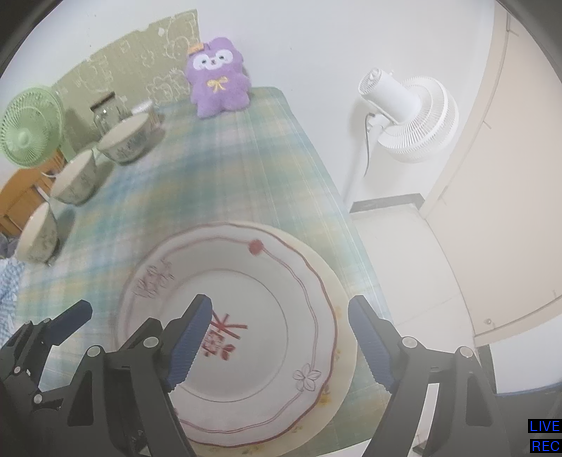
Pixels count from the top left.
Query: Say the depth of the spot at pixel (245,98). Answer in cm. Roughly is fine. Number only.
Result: 40
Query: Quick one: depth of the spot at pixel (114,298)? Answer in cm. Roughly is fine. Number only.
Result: 20
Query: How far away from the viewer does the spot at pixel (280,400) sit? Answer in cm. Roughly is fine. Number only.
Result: 12
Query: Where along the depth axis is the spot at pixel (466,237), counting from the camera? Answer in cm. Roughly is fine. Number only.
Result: 79
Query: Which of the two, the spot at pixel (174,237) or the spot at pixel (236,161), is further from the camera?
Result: spot at pixel (236,161)
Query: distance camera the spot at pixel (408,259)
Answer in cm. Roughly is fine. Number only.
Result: 98
